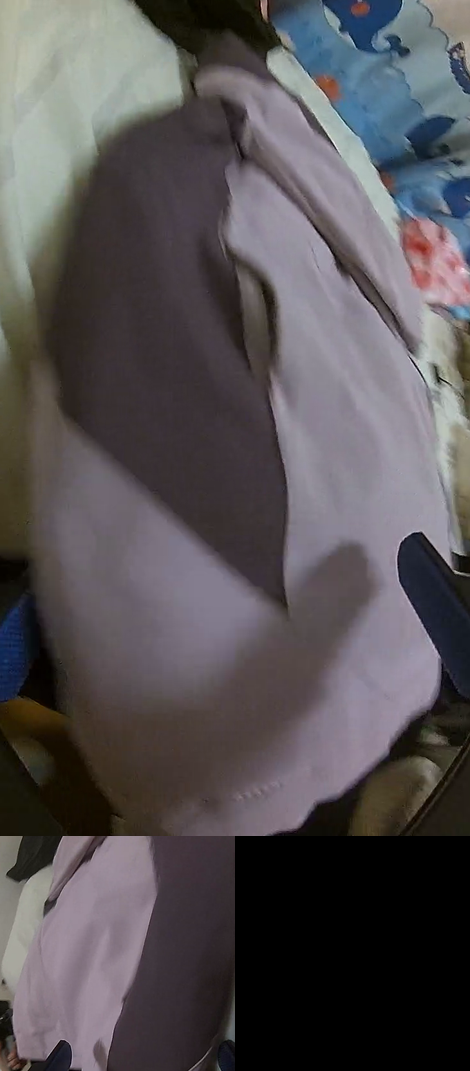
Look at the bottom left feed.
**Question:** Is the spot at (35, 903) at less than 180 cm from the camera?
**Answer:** yes

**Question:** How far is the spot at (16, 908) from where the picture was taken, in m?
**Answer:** It's about 1.061 m away.

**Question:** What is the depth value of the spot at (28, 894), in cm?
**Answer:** That's 82.9 cm.

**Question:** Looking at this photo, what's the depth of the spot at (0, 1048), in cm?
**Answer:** Close to 50.7 cm.

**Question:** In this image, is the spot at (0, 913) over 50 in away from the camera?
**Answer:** no

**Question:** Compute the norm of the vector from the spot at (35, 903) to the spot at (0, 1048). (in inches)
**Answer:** I get 22.6 in.

